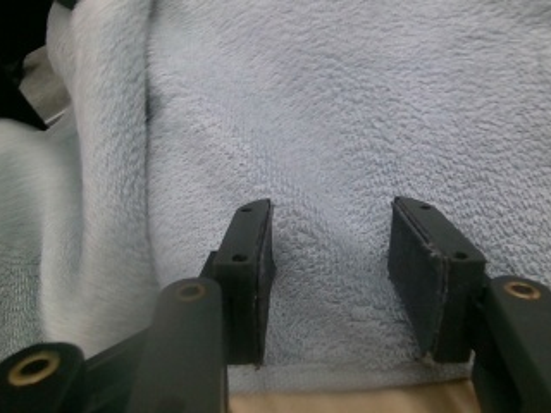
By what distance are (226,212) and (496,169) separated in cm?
9.4

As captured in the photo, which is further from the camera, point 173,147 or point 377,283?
point 173,147

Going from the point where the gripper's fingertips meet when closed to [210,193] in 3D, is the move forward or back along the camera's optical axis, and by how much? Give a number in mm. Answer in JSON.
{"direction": "forward", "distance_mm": 40}

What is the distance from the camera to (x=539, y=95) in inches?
5.20

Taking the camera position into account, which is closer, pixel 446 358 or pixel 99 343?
pixel 446 358

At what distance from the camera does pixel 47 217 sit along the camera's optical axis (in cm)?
18.1

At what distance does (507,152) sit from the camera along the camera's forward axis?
0.425 feet

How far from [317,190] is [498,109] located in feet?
0.245

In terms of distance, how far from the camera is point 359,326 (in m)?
0.103

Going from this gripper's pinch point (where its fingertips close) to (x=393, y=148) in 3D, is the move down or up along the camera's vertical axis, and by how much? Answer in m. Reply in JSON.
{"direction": "up", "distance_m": 0.029}

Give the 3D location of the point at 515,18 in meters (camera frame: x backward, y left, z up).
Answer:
(-0.145, -0.098, 0.077)

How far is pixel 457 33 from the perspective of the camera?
152 millimetres

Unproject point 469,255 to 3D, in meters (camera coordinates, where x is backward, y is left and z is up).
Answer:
(-0.074, -0.040, -0.010)

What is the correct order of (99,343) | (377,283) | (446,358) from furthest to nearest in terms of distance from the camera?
1. (99,343)
2. (377,283)
3. (446,358)

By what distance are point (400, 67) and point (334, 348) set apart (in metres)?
0.114

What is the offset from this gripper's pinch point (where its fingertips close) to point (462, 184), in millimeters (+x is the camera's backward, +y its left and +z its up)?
(-2, -43, 13)

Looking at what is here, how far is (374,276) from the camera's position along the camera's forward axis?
0.355 ft

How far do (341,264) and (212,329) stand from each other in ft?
0.209

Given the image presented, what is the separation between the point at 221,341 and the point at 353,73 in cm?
13.1

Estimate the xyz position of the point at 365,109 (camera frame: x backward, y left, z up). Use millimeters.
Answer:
(-150, -37, 40)

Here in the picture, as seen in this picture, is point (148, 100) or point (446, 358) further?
point (148, 100)

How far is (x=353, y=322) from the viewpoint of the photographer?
4.23 inches

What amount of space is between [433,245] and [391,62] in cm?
10.4

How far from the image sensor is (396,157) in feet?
0.455

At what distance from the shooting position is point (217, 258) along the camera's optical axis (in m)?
0.080

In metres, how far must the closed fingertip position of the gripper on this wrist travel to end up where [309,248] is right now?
0.014

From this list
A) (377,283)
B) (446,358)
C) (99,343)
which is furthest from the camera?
(99,343)
